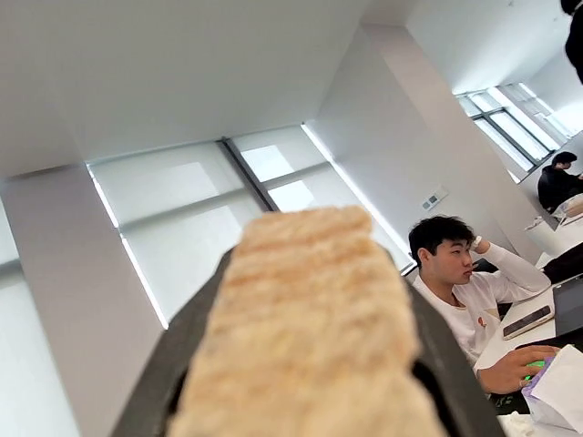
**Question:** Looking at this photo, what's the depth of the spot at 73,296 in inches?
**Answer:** 58.5

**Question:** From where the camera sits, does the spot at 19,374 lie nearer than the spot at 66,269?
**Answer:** yes

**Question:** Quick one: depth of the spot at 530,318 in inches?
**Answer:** 34.7

